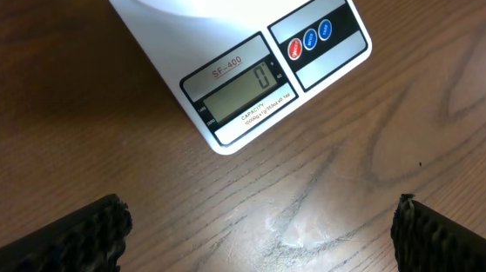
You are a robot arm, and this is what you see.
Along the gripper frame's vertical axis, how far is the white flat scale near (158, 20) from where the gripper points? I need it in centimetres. 4.8 up
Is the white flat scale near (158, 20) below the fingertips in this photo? no
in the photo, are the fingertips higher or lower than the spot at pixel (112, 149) lower
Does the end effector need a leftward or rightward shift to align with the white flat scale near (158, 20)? left
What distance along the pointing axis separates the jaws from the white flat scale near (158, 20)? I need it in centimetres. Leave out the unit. 11.9
